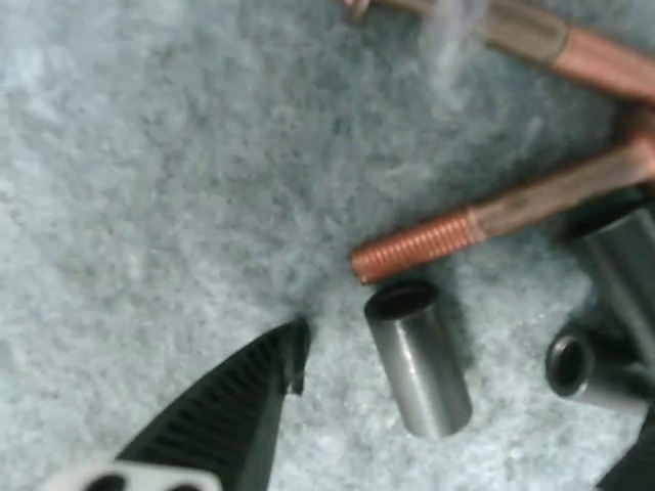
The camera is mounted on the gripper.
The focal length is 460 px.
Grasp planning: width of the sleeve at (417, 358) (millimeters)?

Something like 18 millimeters.

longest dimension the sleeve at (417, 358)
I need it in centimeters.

My estimate is 4.1 centimeters.

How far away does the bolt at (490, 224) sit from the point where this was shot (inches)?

Estimated at 4.1 inches.

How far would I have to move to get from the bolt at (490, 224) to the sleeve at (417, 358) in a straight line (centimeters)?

approx 3.6 centimeters

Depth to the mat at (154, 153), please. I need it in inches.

Roughly 4.3 inches.

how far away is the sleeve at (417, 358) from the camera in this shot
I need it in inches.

Roughly 4.4 inches from the viewpoint.

